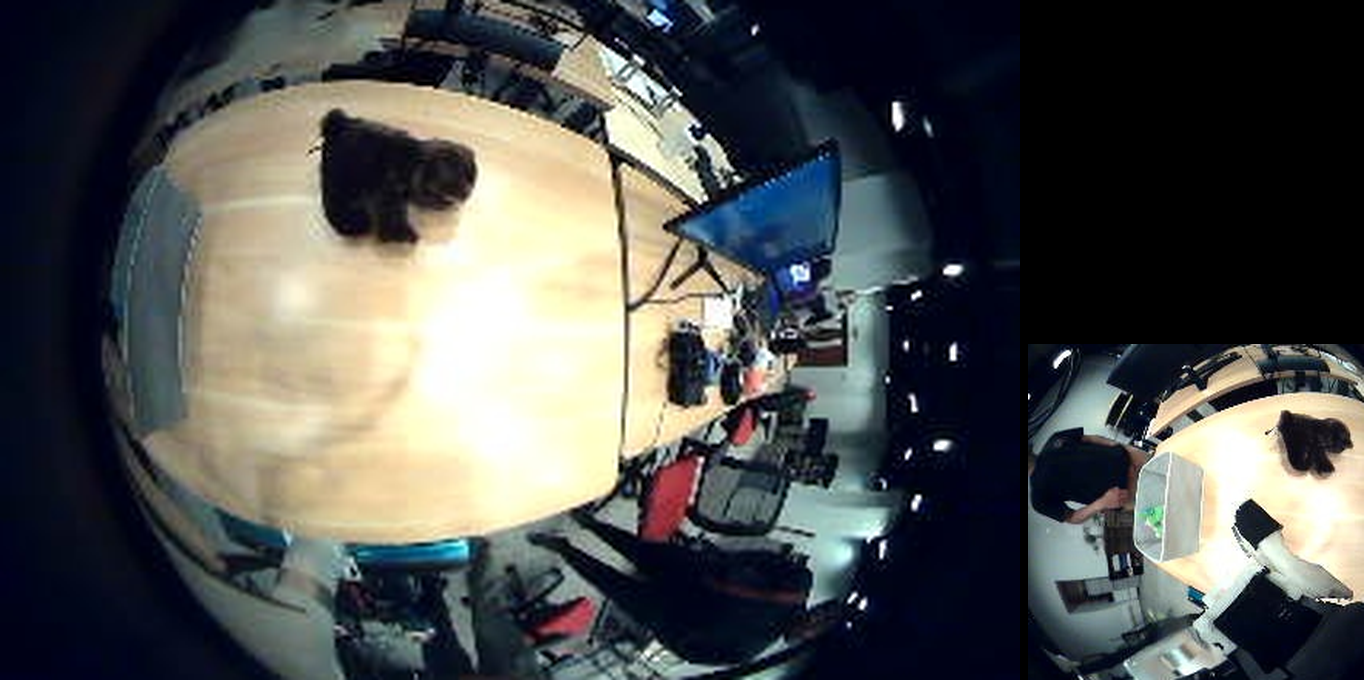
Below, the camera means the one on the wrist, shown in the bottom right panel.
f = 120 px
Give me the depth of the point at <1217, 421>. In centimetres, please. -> It's about 40.3 cm away.
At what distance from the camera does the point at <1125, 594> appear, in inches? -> The point at <1125, 594> sits about 96.3 in away.
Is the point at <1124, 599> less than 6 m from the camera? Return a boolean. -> true
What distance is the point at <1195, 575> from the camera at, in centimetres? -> It's about 43.8 cm away.
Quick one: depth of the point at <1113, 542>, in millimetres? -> Its depth is about 1991 mm.
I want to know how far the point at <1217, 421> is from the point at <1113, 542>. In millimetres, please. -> About 2525 mm.
